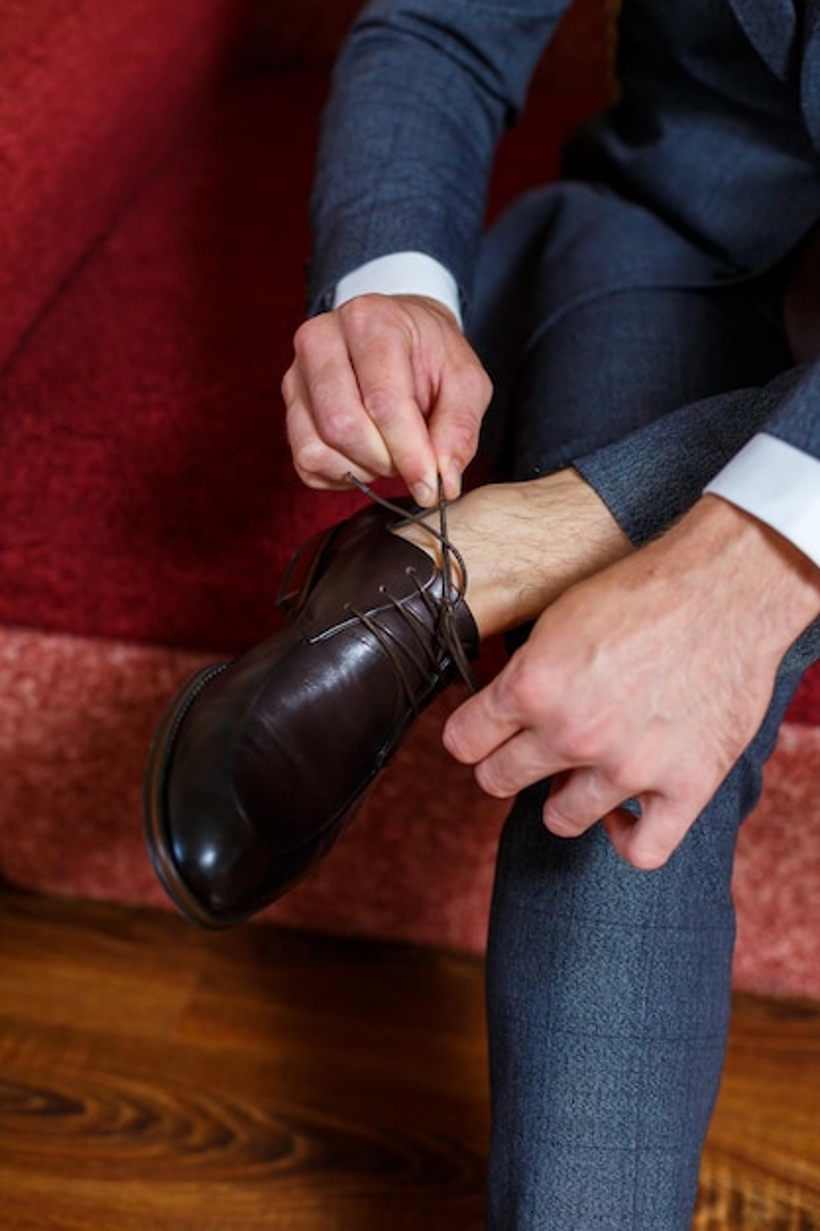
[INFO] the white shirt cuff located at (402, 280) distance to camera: 1.063 meters
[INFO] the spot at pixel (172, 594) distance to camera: 1.165 meters
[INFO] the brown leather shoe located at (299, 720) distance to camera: 0.938 meters
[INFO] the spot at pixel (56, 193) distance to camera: 1.283 meters
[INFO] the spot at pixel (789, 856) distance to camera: 1.236 meters
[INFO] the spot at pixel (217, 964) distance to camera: 1.347 meters
